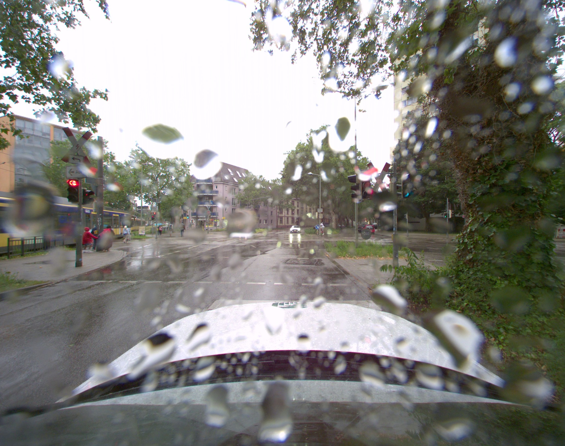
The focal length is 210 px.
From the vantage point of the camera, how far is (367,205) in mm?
7220

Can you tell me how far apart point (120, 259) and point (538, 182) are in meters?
37.0

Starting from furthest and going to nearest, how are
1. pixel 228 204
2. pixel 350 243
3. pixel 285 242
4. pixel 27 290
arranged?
pixel 228 204
pixel 285 242
pixel 350 243
pixel 27 290

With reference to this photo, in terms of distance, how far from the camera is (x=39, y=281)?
5616mm

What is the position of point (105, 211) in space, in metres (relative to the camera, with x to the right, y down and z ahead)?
(-6.96, -0.39, 8.13)

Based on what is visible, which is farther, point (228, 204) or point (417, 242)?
point (228, 204)

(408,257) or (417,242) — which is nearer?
(417,242)

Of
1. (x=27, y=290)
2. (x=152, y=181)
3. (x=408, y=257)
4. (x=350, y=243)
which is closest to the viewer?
(x=27, y=290)

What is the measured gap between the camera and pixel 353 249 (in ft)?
35.3

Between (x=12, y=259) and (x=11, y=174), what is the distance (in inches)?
2072

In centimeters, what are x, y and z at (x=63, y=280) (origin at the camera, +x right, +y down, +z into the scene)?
(-627, 163, 594)

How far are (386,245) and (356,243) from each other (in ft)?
5.28

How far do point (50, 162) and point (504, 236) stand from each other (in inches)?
1387

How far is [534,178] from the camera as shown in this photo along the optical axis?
906 inches

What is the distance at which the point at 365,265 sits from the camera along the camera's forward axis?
275 inches

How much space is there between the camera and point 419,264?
304 inches

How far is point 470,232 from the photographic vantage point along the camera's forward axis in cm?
3143

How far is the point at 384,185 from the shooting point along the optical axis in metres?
7.04

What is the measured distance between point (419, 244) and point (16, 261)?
16.2m

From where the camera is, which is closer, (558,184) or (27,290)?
(27,290)

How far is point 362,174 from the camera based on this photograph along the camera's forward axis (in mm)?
7145

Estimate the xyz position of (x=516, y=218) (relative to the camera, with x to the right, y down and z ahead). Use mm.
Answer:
(35930, -418, 32955)

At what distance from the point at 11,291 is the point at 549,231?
36363mm
